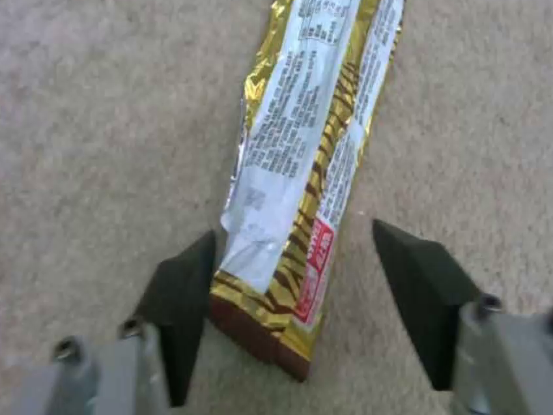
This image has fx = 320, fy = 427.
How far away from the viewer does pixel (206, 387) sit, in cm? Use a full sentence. Pixel (206, 387) lies at roughly 12.6 centimeters from the camera.
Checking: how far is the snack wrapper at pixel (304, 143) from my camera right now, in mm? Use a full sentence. In camera coordinates, the snack wrapper at pixel (304, 143) has a depth of 143 millimeters.
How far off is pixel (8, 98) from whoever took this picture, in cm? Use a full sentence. The depth of pixel (8, 98) is 13.8 centimeters.
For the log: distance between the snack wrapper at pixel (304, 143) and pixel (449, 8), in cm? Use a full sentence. As the crow flies, the snack wrapper at pixel (304, 143) to pixel (449, 8) is 14.0 centimeters.
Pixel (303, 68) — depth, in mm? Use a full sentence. The depth of pixel (303, 68) is 155 millimeters.
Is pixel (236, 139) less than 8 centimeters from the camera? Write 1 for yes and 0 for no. 0
